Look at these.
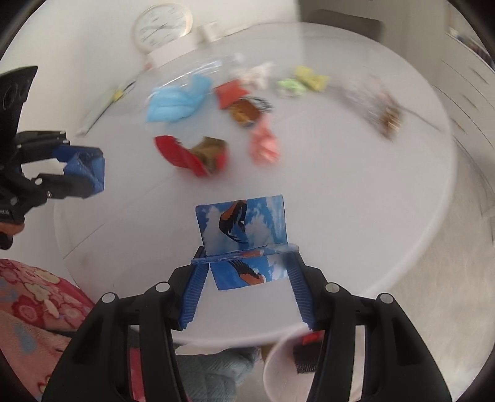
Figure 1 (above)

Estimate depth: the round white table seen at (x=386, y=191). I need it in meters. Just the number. 0.17
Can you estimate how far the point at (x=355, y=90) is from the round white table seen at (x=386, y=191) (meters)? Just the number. 0.18
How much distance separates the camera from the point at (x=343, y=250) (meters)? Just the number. 0.16
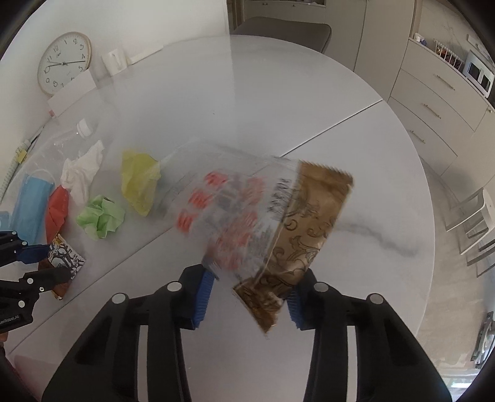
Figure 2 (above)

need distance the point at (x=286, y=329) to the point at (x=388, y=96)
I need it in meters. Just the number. 1.80
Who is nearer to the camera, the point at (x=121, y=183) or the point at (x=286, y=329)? point at (x=286, y=329)
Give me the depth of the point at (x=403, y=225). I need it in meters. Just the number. 0.13
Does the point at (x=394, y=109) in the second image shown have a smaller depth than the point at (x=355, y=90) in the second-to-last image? no
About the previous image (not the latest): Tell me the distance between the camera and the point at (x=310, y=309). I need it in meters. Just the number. 0.07
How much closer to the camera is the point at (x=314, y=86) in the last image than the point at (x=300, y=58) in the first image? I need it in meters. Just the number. 0.09
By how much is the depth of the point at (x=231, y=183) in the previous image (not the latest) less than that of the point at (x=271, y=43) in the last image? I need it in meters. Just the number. 0.20
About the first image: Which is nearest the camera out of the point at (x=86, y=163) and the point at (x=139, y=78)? point at (x=86, y=163)
